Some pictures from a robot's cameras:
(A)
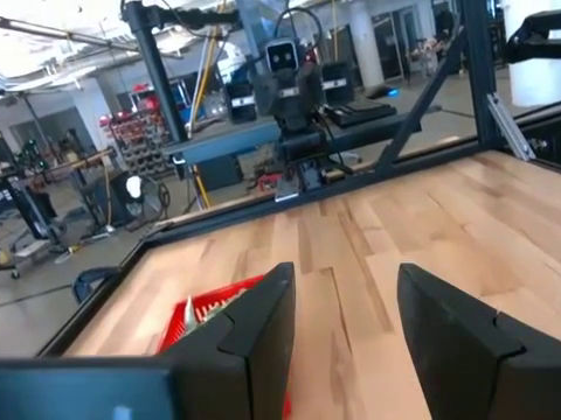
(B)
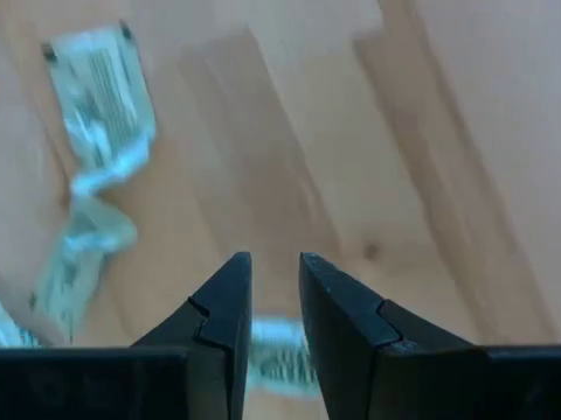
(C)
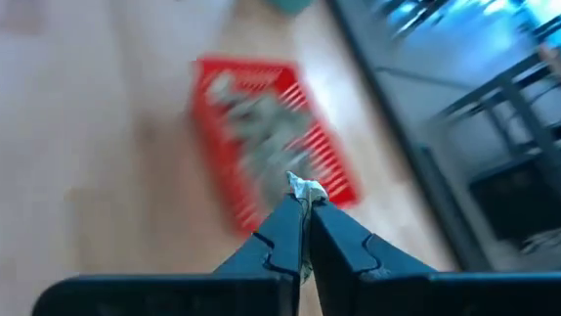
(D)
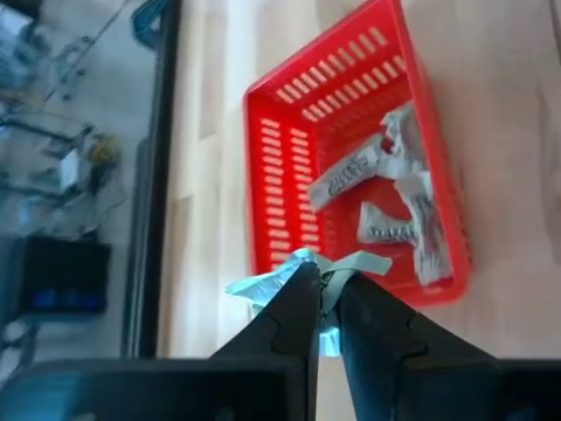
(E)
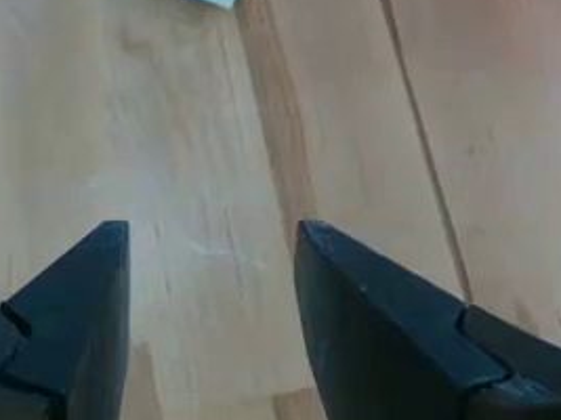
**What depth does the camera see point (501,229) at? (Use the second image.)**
Along the camera's viewing axis, point (501,229) is 0.14 m out.

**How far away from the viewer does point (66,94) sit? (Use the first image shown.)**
From the lens, point (66,94) is about 4.07 m away.

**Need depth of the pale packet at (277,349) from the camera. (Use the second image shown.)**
From the lens, the pale packet at (277,349) is about 0.14 m away.

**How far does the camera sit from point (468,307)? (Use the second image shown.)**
Seen from the camera, point (468,307) lies at a depth of 0.14 m.

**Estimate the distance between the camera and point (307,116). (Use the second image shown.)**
The depth of point (307,116) is 0.14 m.

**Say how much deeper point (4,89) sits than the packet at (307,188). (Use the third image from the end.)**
The additional distance from the camera to point (4,89), beyond the packet at (307,188), is 0.11 m.

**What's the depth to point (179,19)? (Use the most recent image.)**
Point (179,19) appears at a camera distance of 0.20 m.

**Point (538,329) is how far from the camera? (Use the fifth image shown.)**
The camera is separated from point (538,329) by 0.20 m.

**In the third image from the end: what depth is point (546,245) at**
By my estimate, point (546,245) is 2.61 m from the camera.

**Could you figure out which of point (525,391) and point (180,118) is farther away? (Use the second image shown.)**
Comparing point (180,118) and point (525,391), the more distant object is point (180,118).

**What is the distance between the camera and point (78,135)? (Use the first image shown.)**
Point (78,135) is at a depth of 4.12 m.

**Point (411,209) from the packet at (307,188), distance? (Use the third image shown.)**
The distance from point (411,209) to the packet at (307,188) is 0.35 m.

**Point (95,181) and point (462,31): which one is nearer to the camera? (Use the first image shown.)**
Between point (95,181) and point (462,31), the one closer to the camera is point (462,31).

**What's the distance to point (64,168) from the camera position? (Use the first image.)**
The photo places point (64,168) at a depth of 3.93 m.

